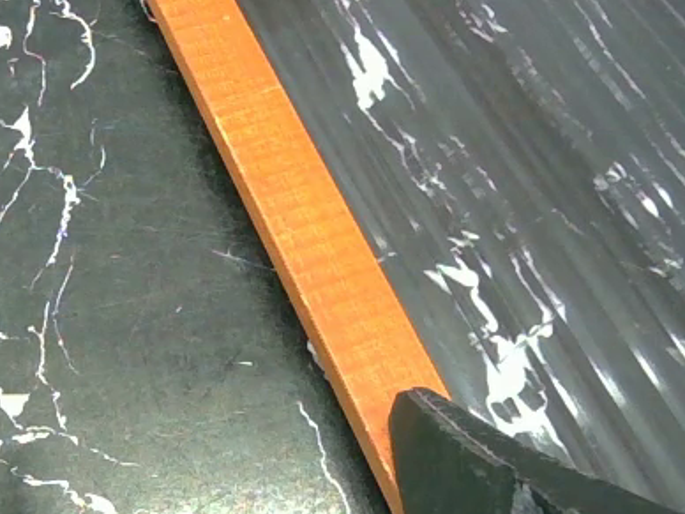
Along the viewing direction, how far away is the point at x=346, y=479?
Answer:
Approximately 174 mm.
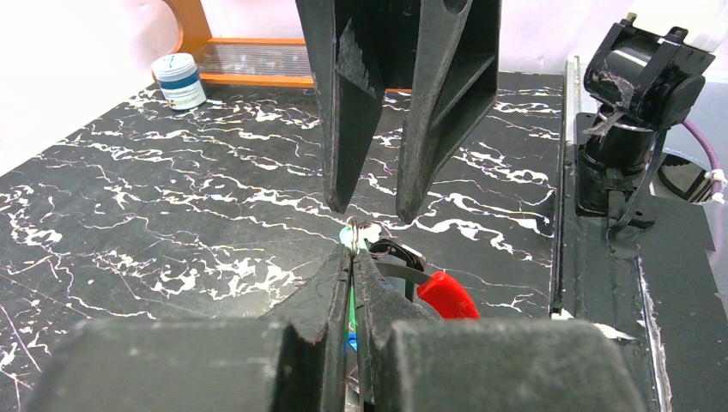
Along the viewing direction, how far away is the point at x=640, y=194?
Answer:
Approximately 359 mm.
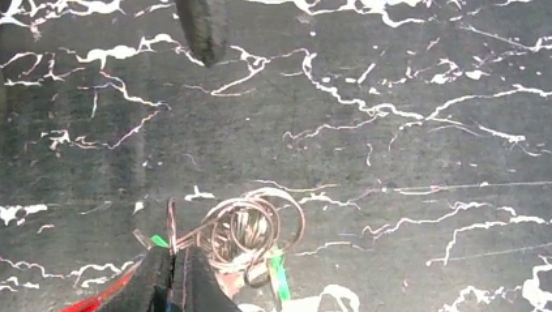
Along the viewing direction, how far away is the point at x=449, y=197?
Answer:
Approximately 339 mm.
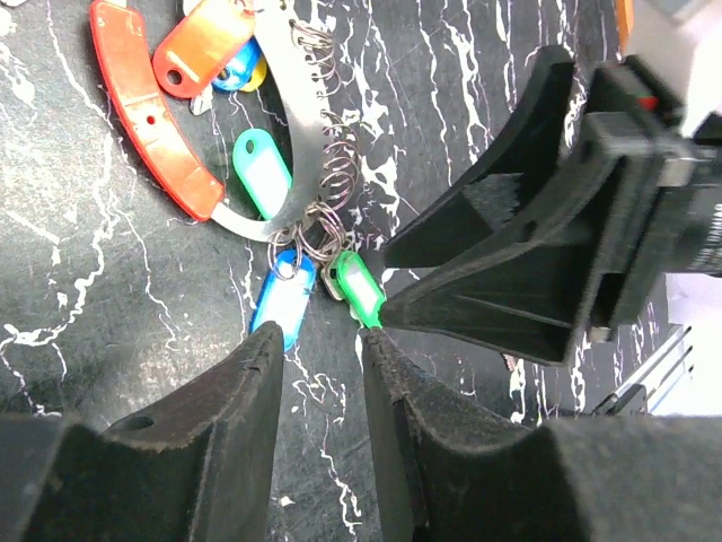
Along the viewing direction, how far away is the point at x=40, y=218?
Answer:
Approximately 154 mm.
